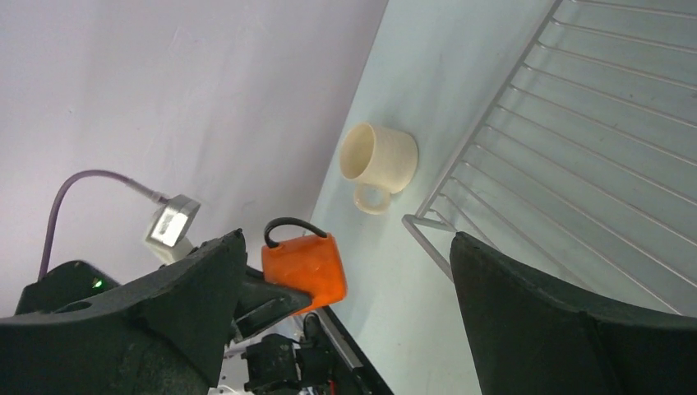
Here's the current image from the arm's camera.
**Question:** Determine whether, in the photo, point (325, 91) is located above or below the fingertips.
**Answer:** In the photo, point (325, 91) is above the fingertips.

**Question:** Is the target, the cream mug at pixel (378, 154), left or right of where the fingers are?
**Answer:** I'm going with right.

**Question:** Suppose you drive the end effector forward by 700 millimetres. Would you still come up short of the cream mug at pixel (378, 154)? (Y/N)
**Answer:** N

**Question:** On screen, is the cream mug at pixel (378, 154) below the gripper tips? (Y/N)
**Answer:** N.

